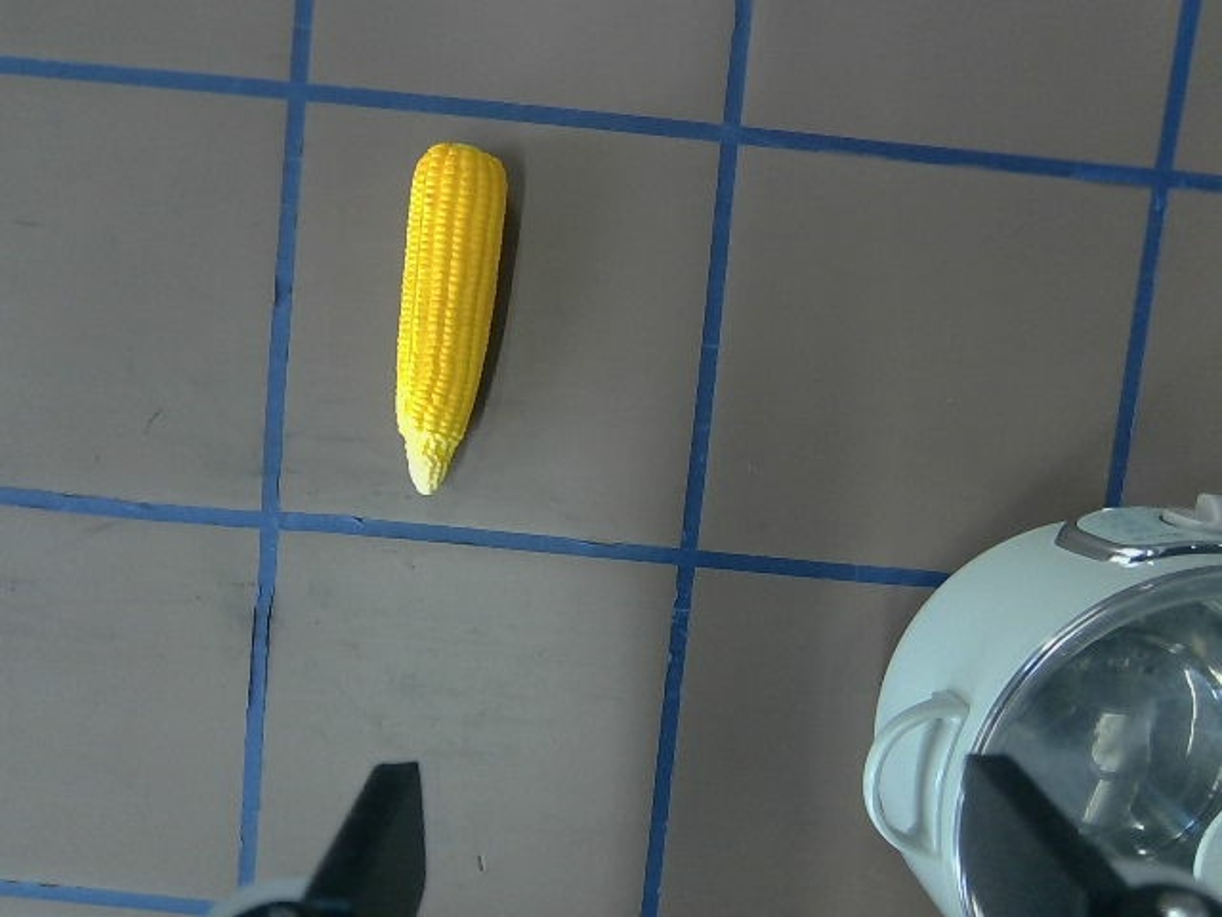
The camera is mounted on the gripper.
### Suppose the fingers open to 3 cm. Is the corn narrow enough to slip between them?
No.

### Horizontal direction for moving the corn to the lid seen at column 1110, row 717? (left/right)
Right.

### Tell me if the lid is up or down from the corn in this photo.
Down.

